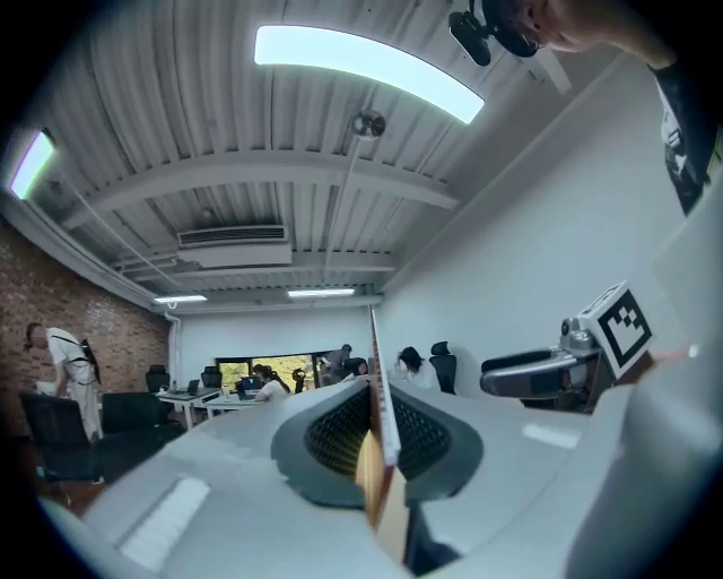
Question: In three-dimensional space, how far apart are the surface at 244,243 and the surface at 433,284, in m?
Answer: approx. 2.54 metres

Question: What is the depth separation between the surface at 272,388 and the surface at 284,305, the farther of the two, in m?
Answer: approx. 1.58 metres

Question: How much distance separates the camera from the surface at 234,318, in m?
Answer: approx. 3.47 metres

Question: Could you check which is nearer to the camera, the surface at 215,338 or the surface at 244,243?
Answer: the surface at 244,243

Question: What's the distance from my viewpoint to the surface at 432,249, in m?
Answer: approx. 2.34 metres

